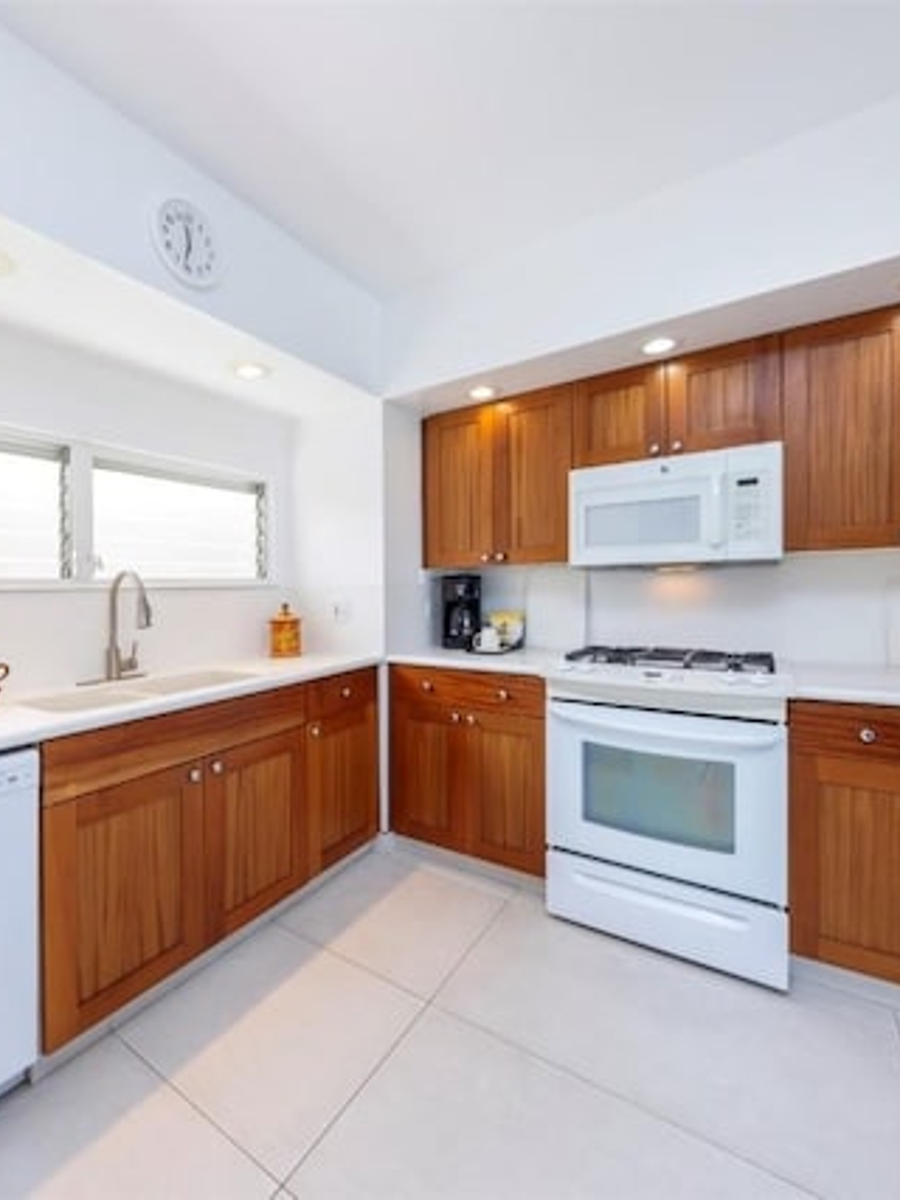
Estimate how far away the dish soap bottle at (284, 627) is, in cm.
281.7
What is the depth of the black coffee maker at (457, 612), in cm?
300.3
